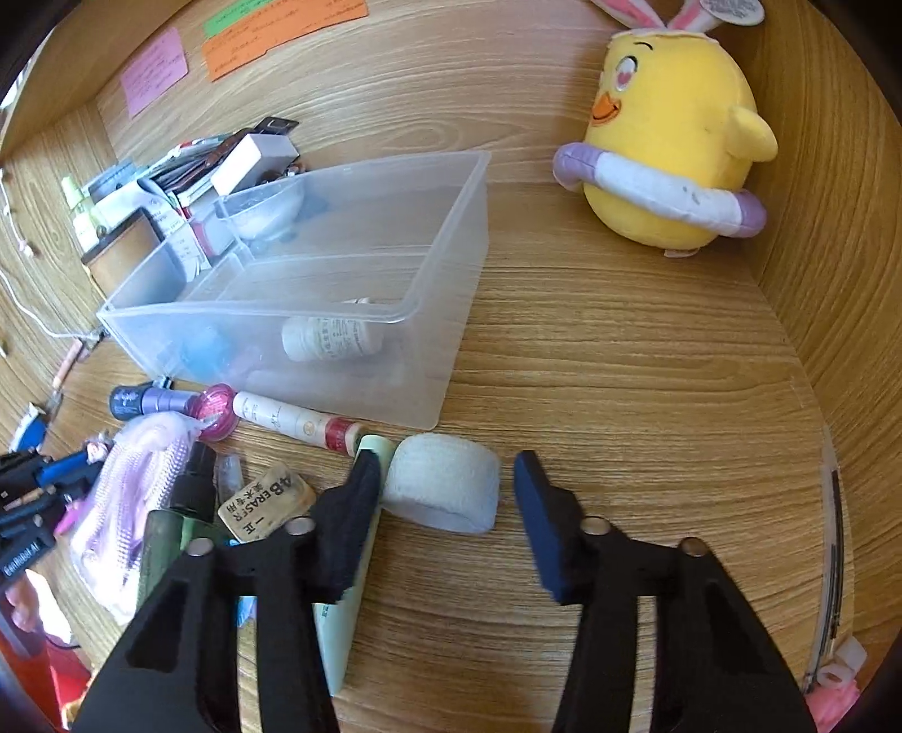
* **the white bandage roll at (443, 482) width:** 4 cm.
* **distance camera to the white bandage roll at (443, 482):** 10 cm.
